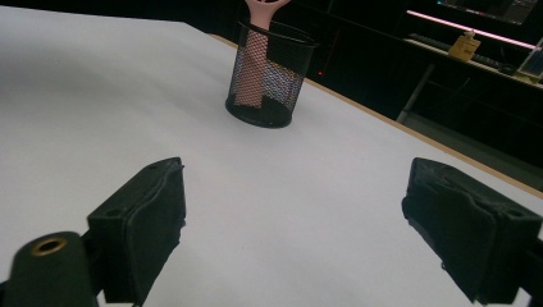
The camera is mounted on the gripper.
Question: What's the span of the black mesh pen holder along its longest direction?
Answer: 12.3 cm

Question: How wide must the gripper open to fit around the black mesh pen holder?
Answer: 7.5 cm

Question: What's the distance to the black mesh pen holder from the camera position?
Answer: 28.0 cm

